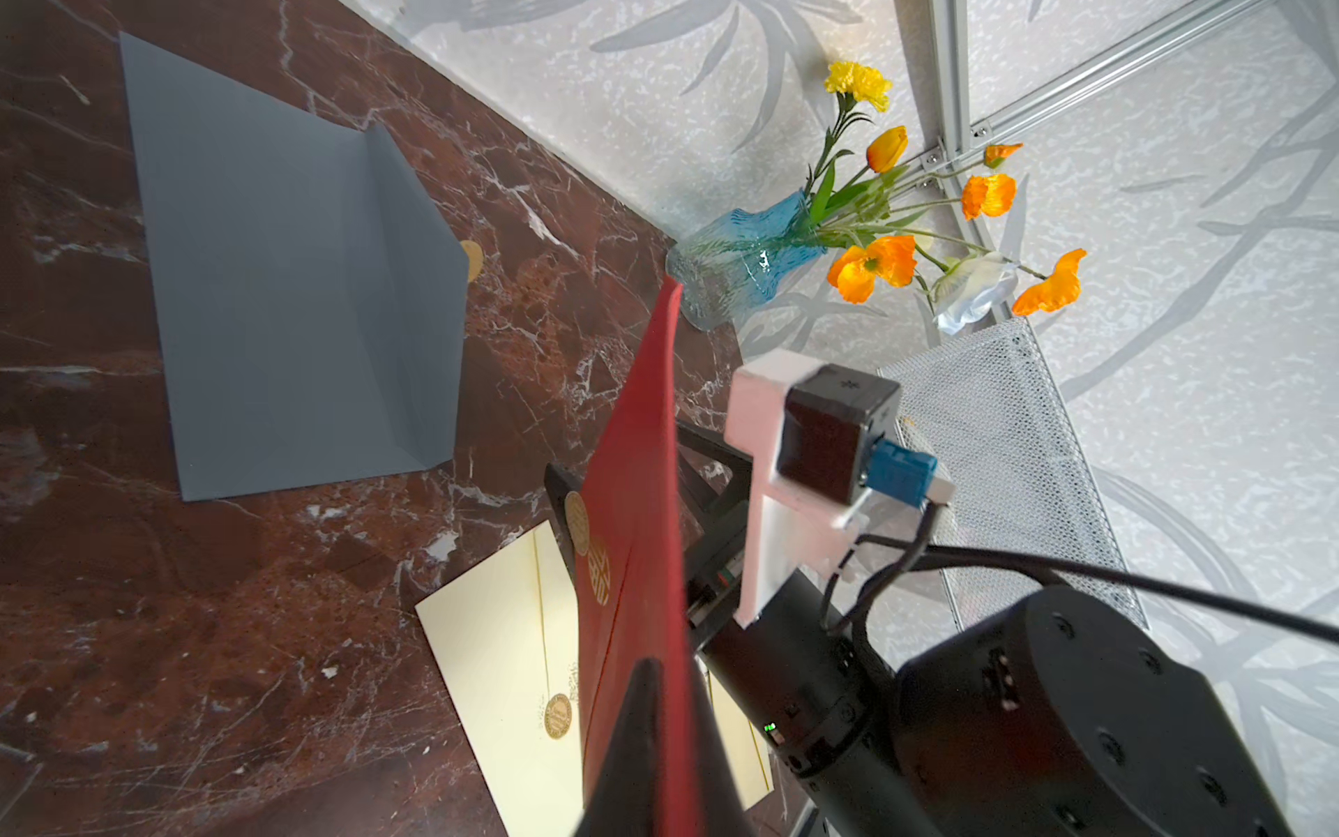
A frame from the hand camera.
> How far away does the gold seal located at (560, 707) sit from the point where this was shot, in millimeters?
It's roughly 320mm from the lens.
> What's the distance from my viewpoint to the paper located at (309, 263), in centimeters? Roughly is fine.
It's about 27cm away.
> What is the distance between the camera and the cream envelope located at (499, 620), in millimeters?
Somewhere near 302mm.
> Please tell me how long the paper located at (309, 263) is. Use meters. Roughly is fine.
close to 0.22m
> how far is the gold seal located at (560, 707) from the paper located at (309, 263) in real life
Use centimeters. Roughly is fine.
About 30cm apart.
